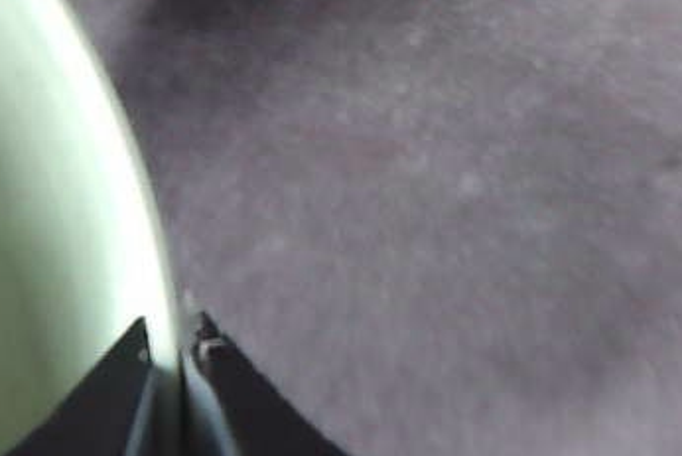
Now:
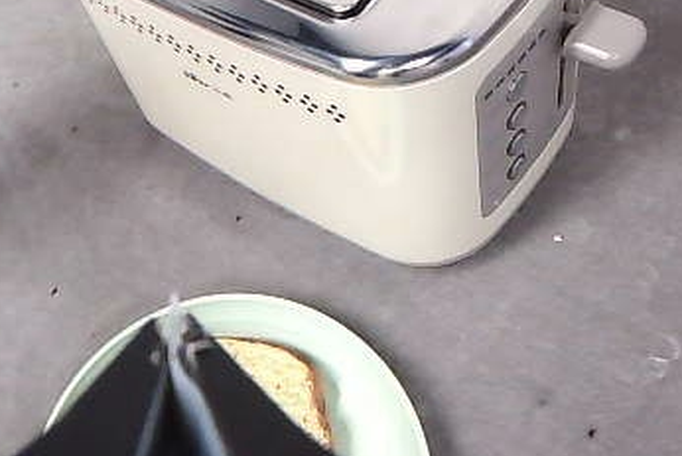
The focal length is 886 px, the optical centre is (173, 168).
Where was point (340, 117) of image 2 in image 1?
out of view
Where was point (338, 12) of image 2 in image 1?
out of view
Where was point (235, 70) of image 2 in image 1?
out of view
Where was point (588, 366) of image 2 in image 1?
out of view
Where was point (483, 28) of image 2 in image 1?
out of view
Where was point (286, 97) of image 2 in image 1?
out of view
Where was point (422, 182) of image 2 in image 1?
out of view
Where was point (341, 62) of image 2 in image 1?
out of view
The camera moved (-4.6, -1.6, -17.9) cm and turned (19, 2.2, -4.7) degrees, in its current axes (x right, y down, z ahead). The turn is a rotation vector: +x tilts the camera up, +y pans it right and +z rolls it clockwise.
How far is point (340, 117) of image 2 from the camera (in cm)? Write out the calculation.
Match in image 1: out of view, so can't triangulate
Depth by eye: about 38.4 cm
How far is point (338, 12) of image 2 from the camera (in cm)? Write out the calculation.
Match in image 1: out of view, so can't triangulate
Depth by eye: about 36.2 cm
